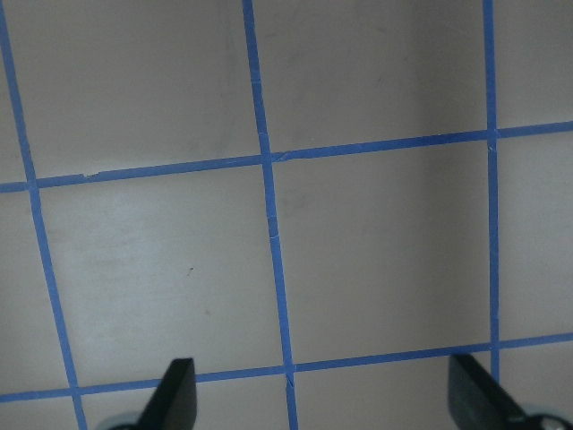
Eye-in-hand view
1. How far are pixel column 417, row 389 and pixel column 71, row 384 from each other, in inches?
15.7 inches
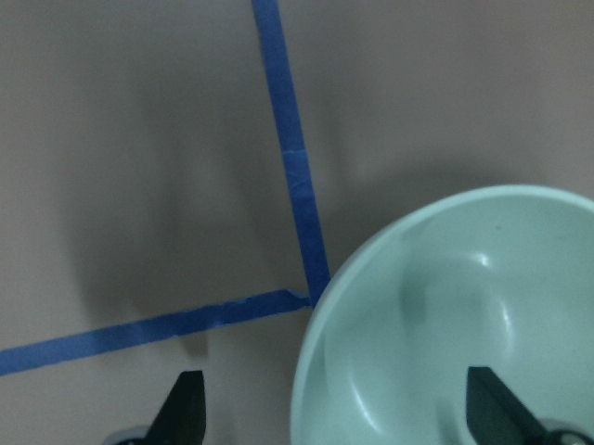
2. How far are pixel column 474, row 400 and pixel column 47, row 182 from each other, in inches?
6.7 inches
